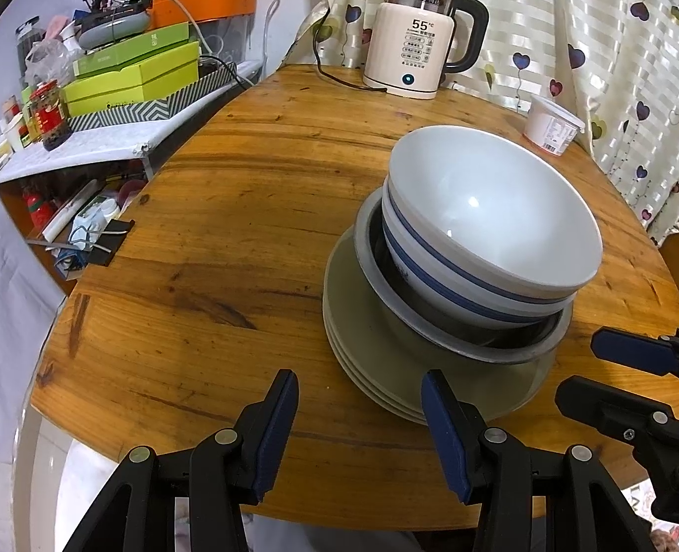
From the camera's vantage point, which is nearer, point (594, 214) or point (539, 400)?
point (539, 400)

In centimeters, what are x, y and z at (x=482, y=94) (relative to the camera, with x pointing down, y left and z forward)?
(-44.7, -33.5, 58.1)

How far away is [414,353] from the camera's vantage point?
14.3 cm

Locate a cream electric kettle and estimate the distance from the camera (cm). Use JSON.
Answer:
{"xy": [416, 51], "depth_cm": 40.5}

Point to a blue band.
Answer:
[477, 280]

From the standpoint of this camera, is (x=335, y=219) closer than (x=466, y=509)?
No

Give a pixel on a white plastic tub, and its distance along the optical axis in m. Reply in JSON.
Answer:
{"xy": [552, 125], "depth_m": 0.392}

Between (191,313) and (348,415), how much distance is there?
11.7 centimetres

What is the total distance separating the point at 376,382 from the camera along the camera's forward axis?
13.2 cm

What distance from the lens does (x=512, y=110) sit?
1.911ft

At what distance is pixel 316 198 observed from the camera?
0.258 meters

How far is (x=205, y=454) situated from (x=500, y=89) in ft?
2.803

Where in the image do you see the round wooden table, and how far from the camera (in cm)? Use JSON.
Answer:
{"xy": [221, 244], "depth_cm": 21.8}

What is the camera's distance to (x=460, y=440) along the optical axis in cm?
7.1

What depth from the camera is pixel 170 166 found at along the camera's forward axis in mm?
282

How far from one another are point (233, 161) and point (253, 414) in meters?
0.271

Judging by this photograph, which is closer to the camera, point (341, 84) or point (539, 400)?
point (539, 400)

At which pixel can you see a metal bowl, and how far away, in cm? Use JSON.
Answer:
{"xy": [463, 344], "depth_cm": 11.1}

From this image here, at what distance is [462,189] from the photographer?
16.4 centimetres

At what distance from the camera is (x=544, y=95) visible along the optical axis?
21.90 inches

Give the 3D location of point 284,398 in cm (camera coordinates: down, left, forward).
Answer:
(4.1, 1.9, 9.7)
